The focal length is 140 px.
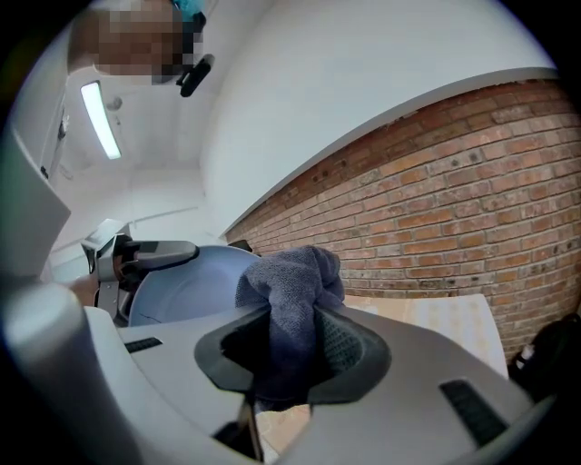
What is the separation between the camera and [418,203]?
1.508ft

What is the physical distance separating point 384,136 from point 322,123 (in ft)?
0.962

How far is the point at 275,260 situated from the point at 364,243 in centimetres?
72.0

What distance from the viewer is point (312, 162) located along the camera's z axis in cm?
69.5

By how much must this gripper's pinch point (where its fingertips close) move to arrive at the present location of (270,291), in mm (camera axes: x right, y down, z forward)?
(-8, -11, -15)

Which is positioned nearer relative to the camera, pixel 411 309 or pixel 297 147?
pixel 411 309

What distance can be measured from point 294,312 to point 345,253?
2.576 feet

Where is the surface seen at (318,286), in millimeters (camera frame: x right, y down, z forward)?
(19, 40, 97)

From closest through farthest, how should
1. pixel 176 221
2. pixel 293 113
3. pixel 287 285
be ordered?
pixel 287 285, pixel 293 113, pixel 176 221

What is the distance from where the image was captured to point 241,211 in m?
1.335

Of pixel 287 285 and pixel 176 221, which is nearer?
pixel 287 285

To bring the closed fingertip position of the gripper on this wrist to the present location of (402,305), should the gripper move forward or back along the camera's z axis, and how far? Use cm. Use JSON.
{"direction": "forward", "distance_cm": 32.1}

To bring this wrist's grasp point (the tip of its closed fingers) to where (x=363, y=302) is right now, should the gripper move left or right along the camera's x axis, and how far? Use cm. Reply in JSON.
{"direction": "right", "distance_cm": 33.8}

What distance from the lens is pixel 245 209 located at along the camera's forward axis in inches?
49.79

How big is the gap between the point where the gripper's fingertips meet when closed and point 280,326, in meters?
0.026

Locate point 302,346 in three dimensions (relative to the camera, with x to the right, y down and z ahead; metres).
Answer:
(0.007, 0.079, 0.079)

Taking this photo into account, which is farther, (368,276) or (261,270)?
(368,276)

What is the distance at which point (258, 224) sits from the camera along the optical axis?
1531 mm

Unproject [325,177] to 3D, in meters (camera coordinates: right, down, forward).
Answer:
(0.200, -0.330, 0.777)

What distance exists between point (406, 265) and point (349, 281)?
35.8 centimetres

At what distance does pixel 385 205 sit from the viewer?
0.572 meters

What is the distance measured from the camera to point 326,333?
0.254 ft

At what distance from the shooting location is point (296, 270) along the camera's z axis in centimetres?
9.4

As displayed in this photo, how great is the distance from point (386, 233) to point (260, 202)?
0.985 meters

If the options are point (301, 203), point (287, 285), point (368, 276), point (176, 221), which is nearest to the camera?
point (287, 285)

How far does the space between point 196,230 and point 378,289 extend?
10.305ft

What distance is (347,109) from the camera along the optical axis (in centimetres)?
42.4
